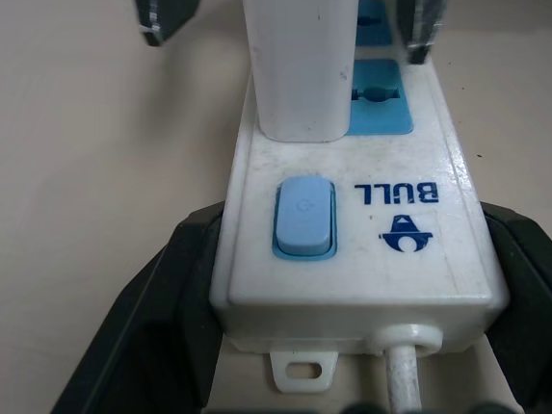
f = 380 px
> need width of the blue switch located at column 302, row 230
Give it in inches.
0.4 in
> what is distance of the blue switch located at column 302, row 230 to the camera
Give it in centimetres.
7.6 cm
